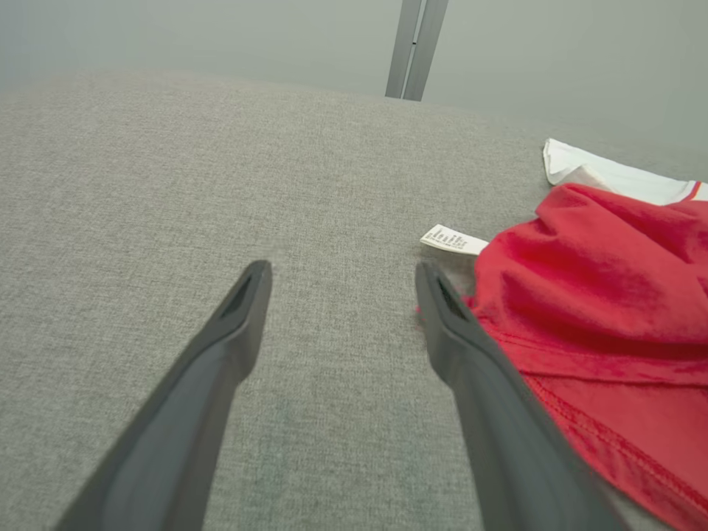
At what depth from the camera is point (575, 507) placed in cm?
5.2

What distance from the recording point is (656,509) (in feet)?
0.45

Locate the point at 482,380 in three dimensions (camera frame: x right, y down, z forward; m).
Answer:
(0.024, 0.022, 0.070)

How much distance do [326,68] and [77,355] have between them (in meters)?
0.67

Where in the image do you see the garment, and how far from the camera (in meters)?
[634,295], 0.167 meters

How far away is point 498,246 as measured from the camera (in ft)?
0.62

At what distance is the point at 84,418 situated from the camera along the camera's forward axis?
0.13 metres

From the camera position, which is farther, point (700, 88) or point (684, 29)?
point (700, 88)

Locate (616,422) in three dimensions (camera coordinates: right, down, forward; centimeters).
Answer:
(11.0, 6.6, 15.5)

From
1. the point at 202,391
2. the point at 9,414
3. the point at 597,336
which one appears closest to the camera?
the point at 202,391

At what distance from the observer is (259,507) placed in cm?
12.5

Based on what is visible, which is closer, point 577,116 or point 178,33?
point 178,33

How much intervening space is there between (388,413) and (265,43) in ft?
2.29

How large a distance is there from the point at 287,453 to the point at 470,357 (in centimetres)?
9.5

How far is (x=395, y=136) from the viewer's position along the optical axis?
306mm

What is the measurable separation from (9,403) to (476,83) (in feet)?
2.59

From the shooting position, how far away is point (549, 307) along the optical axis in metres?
0.17

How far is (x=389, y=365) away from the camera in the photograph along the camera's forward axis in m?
0.16
